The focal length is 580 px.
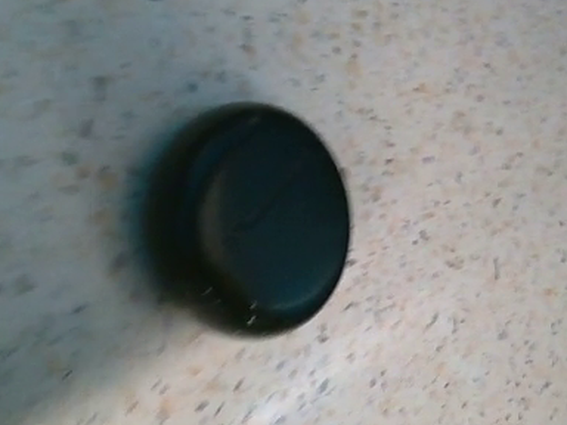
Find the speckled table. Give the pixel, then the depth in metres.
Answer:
(482, 81), 0.209 metres

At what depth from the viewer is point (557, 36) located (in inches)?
9.96

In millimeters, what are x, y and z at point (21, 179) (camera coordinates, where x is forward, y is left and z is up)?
(100, 47, 6)

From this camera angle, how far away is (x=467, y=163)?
20.1 cm

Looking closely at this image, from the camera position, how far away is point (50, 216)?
0.340 ft

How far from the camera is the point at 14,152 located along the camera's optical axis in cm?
10.0

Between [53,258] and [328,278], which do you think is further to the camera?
[328,278]

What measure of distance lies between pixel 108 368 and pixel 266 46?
0.083 m

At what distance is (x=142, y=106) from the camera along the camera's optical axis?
118 mm

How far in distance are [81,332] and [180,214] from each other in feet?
0.098

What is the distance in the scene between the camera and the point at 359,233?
0.532ft

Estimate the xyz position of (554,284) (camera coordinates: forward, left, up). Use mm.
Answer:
(246, -113, -30)

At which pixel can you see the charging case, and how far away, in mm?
(253,217), 112 mm

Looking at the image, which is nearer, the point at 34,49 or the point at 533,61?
the point at 34,49

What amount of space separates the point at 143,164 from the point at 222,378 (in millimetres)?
51

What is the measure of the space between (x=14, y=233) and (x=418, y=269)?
122 mm

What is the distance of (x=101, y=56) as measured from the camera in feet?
0.368

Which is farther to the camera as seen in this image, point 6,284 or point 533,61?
point 533,61

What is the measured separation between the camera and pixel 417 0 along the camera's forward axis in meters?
0.185
